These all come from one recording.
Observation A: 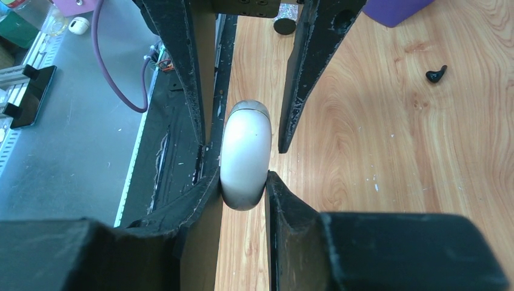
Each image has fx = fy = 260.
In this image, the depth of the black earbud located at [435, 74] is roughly 0.328 m.
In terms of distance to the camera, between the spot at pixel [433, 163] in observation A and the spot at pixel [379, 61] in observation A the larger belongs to the spot at pixel [379, 61] in observation A.
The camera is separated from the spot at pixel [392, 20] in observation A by 0.377 m.
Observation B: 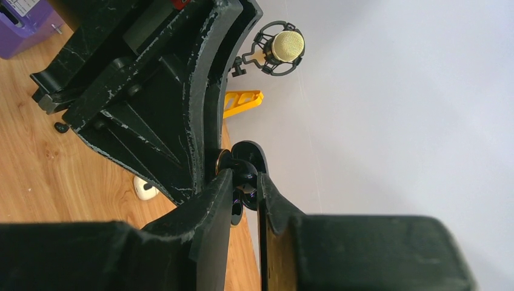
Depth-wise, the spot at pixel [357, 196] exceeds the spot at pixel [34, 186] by 0.249 m.
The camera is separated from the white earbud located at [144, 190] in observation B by 0.481 m.
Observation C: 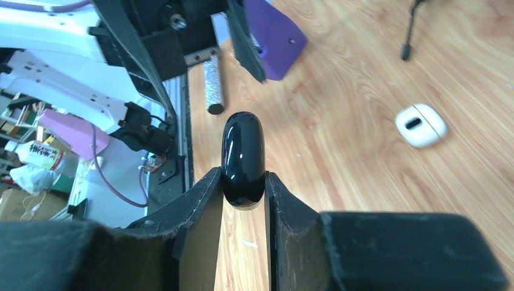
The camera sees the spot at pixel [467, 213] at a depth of 0.272 m.
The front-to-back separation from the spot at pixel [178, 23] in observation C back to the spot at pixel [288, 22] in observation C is 0.218 m.
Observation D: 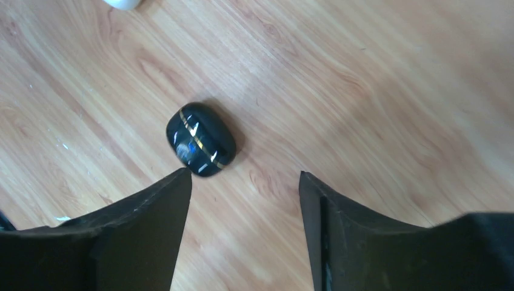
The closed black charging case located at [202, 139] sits 0.178 m from the camera.
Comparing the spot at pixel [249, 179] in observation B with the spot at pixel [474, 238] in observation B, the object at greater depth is the spot at pixel [474, 238] in observation B.
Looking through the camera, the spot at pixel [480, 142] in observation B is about 0.476 m away.
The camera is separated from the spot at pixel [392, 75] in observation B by 0.519 m.
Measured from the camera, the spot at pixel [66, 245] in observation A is 0.032 m away.
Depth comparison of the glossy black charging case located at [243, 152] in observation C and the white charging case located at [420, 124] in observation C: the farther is the white charging case.
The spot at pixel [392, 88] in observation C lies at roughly 0.378 m from the camera.
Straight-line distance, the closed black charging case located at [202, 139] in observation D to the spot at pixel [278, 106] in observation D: 0.057 m.
